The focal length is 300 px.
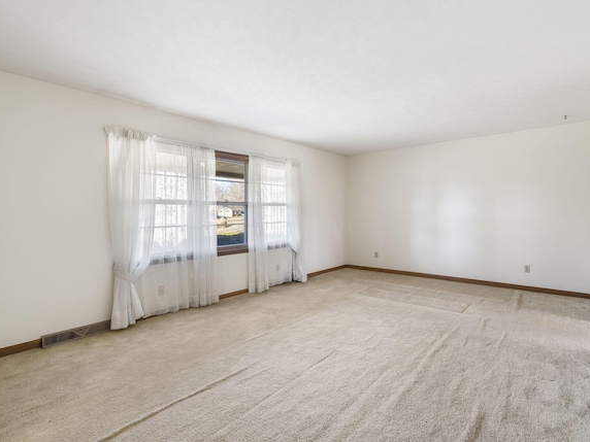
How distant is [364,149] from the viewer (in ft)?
20.8

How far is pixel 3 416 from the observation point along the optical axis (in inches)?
78.1

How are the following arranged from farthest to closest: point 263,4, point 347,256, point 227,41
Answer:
point 347,256, point 227,41, point 263,4

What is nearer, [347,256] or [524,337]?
[524,337]

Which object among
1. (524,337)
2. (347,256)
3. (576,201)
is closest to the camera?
(524,337)

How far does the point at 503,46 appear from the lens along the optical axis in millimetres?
2348

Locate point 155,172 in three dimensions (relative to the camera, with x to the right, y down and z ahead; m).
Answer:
(-1.71, -0.60, 3.79)

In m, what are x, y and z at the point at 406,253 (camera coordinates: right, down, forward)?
(2.27, 0.67, 6.12)

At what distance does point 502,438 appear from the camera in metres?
1.67

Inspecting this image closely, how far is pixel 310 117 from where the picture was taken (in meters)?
4.19

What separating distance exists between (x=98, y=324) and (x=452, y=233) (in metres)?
5.54

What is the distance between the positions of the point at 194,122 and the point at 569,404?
15.5 ft

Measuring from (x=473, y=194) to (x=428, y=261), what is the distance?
1.48 metres

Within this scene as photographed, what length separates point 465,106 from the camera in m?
3.72

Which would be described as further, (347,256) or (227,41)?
(347,256)

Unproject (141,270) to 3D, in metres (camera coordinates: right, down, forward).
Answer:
(-1.79, 0.58, 3.63)

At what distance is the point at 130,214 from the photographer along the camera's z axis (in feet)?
11.7

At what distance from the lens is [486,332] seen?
3149 millimetres

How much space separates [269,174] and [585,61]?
13.1 ft

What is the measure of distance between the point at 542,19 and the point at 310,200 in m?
4.44

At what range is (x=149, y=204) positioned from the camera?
374 centimetres

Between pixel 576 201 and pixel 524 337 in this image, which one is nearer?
pixel 524 337

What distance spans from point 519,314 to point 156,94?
196 inches
